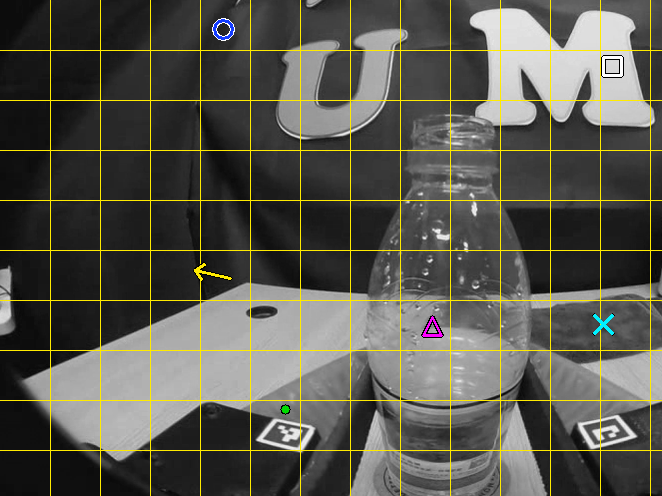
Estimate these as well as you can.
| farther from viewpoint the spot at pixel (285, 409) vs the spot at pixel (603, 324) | The spot at pixel (603, 324) |
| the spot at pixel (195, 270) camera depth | 728 mm |
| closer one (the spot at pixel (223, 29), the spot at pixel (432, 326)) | The spot at pixel (432, 326) |
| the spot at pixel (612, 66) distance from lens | 297 mm |
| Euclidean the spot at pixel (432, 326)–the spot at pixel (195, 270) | 736 mm |
